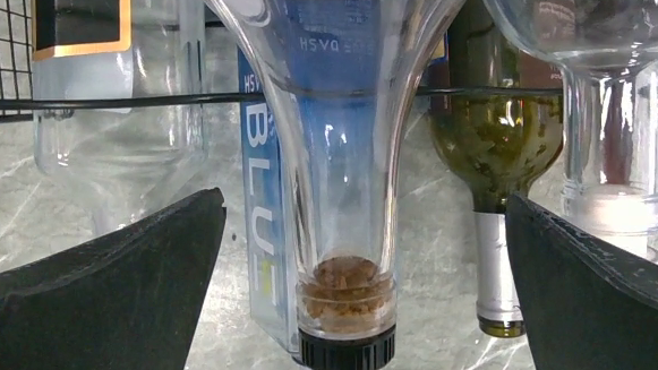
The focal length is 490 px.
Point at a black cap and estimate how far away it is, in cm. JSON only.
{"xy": [335, 358], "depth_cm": 13.2}
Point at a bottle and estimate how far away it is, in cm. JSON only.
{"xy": [118, 39], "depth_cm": 19.3}
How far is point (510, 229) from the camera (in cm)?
14.3
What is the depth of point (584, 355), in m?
0.09
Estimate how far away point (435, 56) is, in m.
0.25
